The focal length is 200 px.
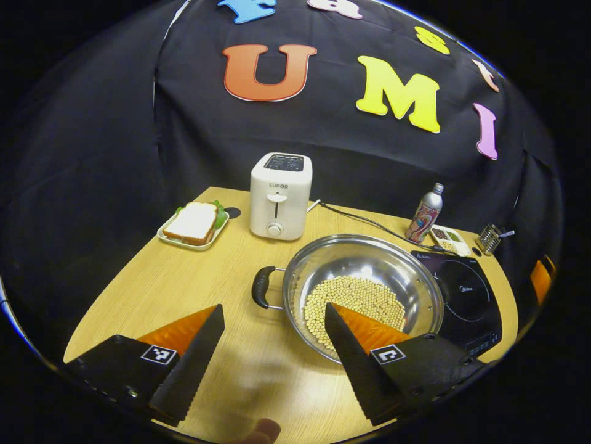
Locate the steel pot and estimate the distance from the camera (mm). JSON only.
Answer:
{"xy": [364, 295], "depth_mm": 302}

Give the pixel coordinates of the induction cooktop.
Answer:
(465, 296)

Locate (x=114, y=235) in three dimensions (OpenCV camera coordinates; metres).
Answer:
(-0.614, 0.050, 0.457)

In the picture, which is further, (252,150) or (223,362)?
(252,150)

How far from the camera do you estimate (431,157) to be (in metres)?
0.572

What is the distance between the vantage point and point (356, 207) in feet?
2.301

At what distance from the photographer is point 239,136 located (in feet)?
1.830

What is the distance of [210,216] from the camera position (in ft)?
1.283

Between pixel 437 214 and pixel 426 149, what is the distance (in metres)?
0.347

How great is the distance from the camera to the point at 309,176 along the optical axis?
36.4 cm

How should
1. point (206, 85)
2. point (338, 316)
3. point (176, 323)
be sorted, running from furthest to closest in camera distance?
point (206, 85) → point (338, 316) → point (176, 323)

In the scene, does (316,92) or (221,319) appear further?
(316,92)

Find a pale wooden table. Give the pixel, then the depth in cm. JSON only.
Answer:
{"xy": [175, 290], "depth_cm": 26.1}

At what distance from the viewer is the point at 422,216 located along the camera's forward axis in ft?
1.379

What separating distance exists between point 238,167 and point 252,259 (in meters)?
0.409

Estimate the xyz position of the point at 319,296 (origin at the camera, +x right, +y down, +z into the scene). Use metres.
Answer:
(0.041, 0.137, 0.299)

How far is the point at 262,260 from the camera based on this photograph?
358 millimetres

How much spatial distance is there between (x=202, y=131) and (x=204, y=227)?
412 millimetres

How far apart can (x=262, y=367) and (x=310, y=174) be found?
1.220 ft

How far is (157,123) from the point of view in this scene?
47.0 centimetres
